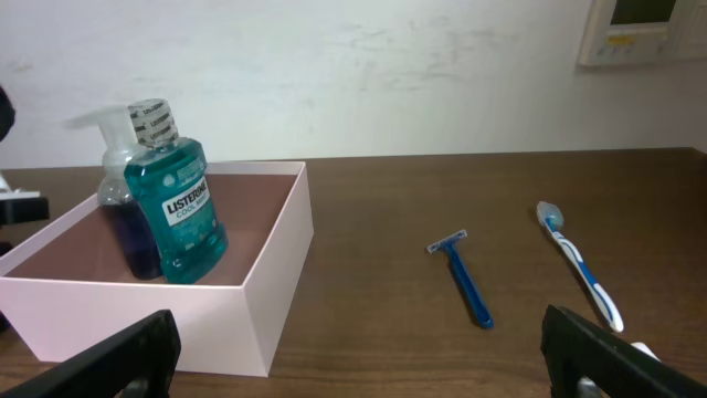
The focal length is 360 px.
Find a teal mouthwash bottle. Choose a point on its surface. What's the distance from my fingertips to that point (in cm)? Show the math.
Where the fingertips would meet: pixel (349, 329), depth ≈ 9.5 cm
Teal mouthwash bottle: pixel (166, 178), depth ≈ 30.2 cm
Ahead = object depth − fingertip depth = 30.2 − 9.5 = 20.7 cm
Right of the fingertips ≈ -15.6 cm
Down from the fingertips ≈ -5.1 cm
Straight-line distance = √(ahead² + right² + down²) = √(20.7² + (-15.6)² + (-5.1)²) = 26.4 cm
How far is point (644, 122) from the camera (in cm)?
59.4
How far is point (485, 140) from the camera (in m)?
0.616
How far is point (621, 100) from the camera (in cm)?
57.6
